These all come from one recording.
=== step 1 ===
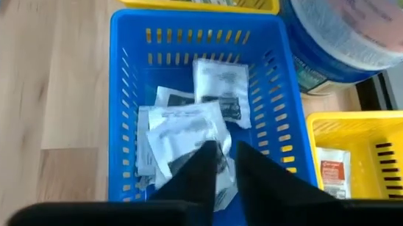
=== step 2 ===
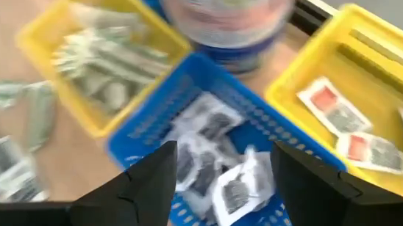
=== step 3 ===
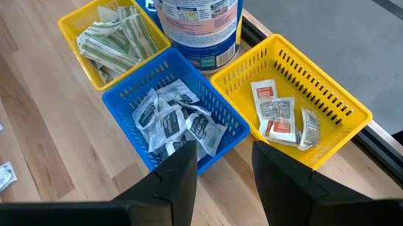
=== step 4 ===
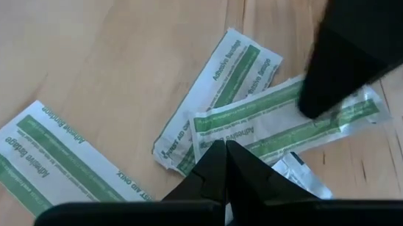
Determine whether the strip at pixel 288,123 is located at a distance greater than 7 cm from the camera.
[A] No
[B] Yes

B

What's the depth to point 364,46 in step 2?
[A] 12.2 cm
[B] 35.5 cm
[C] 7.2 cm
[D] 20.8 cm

D

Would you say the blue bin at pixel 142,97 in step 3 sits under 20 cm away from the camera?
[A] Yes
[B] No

B

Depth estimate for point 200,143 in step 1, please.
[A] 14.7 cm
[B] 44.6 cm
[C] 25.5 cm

A

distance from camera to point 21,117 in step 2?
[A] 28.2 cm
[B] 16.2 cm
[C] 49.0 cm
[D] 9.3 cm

A

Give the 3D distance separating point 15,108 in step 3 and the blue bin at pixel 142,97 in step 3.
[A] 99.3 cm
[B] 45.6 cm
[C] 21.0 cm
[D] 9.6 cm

C

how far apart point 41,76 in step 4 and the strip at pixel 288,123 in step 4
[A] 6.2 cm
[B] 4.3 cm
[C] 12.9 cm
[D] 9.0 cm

C

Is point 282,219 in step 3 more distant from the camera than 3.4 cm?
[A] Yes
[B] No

A

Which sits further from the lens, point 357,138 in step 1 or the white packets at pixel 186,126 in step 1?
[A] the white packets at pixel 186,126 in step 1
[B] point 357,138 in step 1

B

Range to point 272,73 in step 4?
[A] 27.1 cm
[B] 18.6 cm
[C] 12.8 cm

C

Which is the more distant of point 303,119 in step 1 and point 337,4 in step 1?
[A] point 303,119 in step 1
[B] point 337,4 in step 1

A

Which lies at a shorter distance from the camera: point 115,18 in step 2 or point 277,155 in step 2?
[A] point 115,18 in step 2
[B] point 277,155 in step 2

B

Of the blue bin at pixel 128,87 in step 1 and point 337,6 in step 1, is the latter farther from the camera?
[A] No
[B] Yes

A

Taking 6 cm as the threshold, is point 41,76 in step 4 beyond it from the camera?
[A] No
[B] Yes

B

